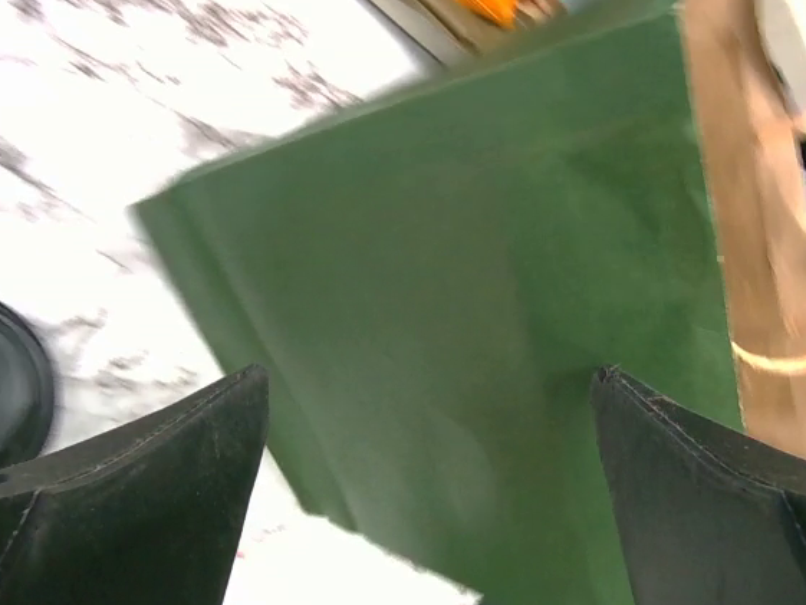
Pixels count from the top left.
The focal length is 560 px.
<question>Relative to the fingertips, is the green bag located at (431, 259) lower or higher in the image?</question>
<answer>higher</answer>
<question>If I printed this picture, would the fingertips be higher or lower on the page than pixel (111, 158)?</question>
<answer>lower</answer>
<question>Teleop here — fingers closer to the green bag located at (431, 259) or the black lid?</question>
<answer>the green bag</answer>
